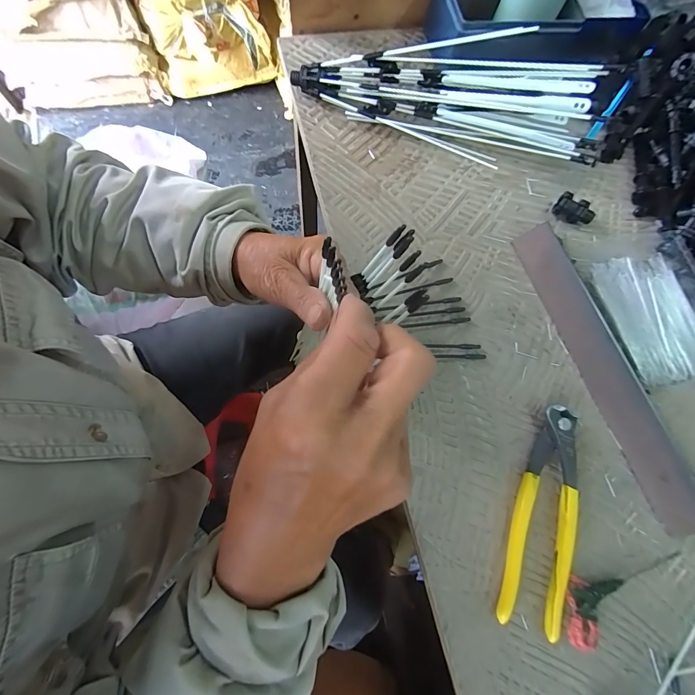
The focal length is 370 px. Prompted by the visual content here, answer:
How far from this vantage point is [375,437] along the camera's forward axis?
5.34 inches

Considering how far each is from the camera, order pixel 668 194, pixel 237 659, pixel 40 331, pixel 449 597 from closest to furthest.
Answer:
pixel 237 659 → pixel 40 331 → pixel 449 597 → pixel 668 194

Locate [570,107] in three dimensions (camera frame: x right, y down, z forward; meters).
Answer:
(0.218, -0.234, 0.358)

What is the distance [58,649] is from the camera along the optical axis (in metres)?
0.19

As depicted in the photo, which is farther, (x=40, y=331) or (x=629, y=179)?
(x=629, y=179)

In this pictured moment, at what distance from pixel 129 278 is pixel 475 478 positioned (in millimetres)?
333

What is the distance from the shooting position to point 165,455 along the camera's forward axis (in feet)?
1.23

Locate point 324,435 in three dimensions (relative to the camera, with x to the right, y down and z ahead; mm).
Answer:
(-8, 31, 127)

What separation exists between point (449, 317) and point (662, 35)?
1.444ft

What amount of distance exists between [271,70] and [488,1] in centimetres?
127.7

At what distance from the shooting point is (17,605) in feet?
0.52

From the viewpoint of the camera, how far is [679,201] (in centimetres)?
38.1

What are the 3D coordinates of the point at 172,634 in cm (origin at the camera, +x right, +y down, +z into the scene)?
(-8.4, 13.8, 17.6)

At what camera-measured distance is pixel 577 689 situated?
0.26m

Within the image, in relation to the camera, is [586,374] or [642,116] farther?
[642,116]

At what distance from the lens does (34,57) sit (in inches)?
47.21

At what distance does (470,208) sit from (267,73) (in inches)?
57.87

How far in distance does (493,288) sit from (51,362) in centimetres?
34.2

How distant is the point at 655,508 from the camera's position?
0.30 metres

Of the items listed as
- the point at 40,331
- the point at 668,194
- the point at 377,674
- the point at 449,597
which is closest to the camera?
the point at 40,331

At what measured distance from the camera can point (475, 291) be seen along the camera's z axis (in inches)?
13.61

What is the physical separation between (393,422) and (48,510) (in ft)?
0.57
